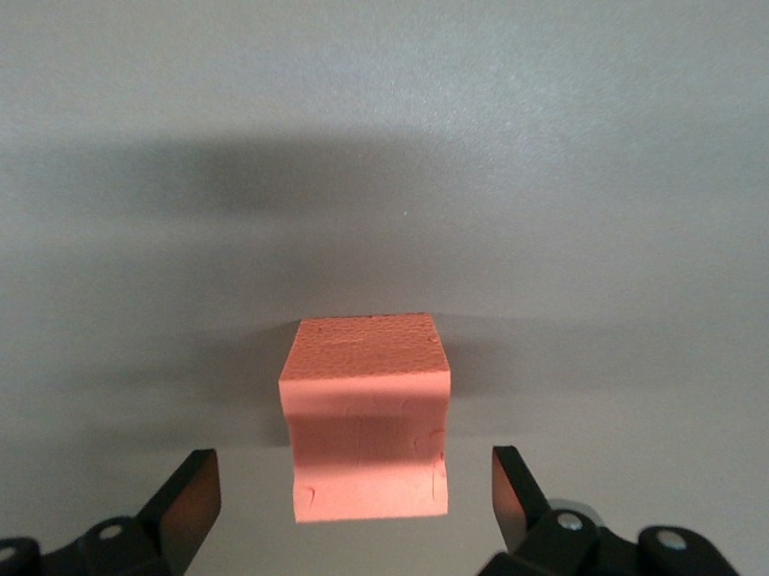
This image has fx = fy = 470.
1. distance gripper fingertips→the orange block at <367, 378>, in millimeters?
That's about 29 millimeters.
